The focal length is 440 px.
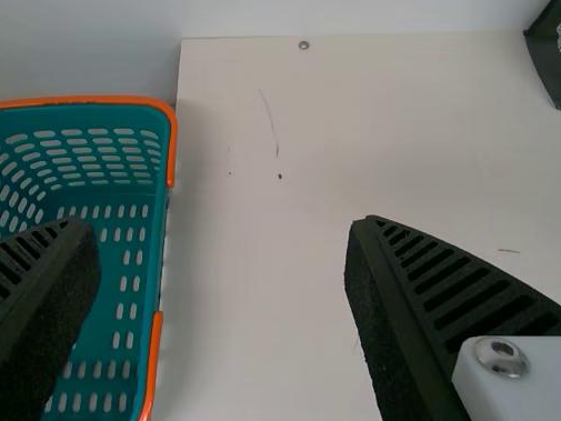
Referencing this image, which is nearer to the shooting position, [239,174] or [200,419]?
[200,419]

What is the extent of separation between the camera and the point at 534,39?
590 millimetres

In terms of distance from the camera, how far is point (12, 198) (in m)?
0.548

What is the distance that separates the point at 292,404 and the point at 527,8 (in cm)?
58.0

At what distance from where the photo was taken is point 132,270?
1.952ft

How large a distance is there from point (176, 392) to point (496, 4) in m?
0.612

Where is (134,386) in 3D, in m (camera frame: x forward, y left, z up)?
(0.522, 0.177, -0.212)

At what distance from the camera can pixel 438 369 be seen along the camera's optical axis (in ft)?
0.249

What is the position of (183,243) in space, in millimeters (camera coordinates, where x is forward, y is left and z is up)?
(468, 105, -36)

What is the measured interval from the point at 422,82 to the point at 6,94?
25.08 inches

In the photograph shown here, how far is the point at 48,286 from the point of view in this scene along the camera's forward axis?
0.087m

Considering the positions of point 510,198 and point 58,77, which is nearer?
point 510,198

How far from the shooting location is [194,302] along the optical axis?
1.449ft

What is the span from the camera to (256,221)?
48.1 cm

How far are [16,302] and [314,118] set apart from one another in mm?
488

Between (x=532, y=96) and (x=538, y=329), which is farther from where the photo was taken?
(x=532, y=96)

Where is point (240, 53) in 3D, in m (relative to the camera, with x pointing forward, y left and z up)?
(0.585, 0.056, 0.216)

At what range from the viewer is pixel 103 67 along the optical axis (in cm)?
63.2

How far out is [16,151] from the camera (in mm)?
533

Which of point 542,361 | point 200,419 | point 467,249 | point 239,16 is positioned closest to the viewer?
point 542,361

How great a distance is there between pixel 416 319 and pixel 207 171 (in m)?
0.441

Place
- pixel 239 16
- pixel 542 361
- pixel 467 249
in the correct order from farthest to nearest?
pixel 239 16 → pixel 467 249 → pixel 542 361

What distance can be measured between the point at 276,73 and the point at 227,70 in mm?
66
